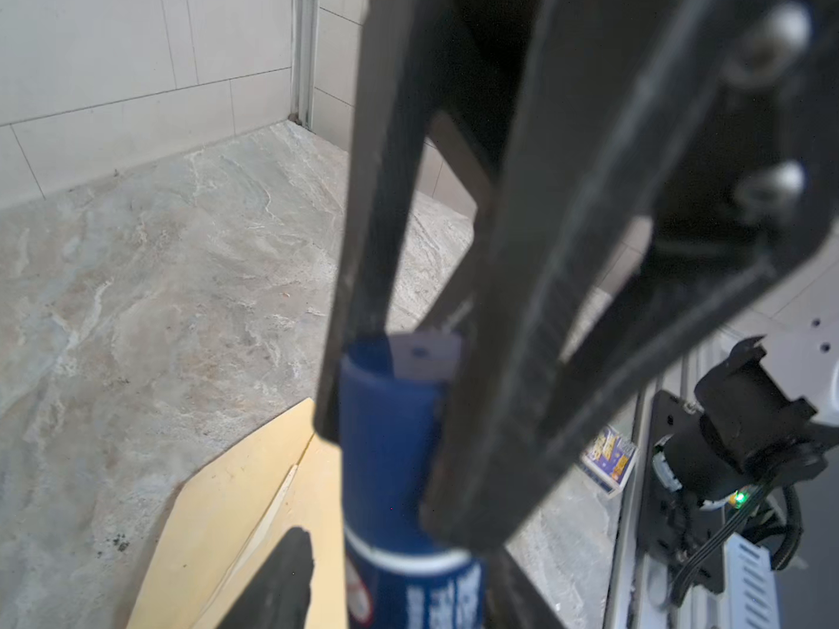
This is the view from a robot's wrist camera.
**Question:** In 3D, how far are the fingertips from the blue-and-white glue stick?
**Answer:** 4.0 cm

